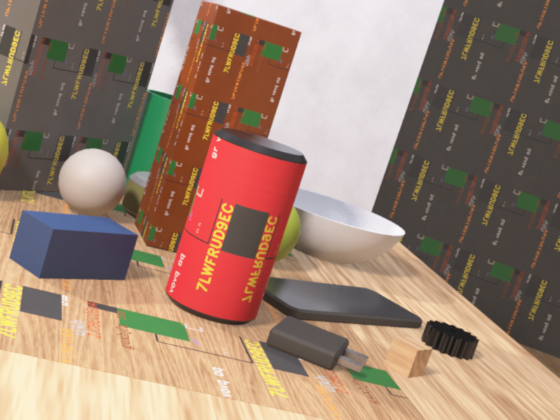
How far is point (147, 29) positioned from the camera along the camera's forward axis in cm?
88.4

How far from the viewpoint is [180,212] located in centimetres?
77.1

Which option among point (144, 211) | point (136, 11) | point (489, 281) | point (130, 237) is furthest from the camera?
point (489, 281)

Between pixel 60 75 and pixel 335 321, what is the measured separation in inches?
12.44

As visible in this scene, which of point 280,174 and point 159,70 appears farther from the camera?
point 159,70

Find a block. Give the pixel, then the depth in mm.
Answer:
(72, 246), 614 mm

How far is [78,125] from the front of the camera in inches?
33.48

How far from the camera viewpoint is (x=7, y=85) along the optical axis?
775 millimetres

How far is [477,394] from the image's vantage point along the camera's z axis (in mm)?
663

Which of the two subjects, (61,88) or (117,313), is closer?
(117,313)

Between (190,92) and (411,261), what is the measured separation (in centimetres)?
43.2

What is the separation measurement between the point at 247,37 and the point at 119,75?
0.17m

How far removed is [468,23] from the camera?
376.1 cm

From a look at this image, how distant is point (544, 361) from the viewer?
365.9 centimetres

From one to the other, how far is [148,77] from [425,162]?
3027mm

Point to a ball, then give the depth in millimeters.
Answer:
(92, 182), 778 millimeters

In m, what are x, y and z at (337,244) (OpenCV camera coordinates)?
(0.054, 0.033, 0.905)

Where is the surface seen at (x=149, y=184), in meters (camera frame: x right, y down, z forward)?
(-0.112, -0.022, 0.813)

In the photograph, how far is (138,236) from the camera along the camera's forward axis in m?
0.79
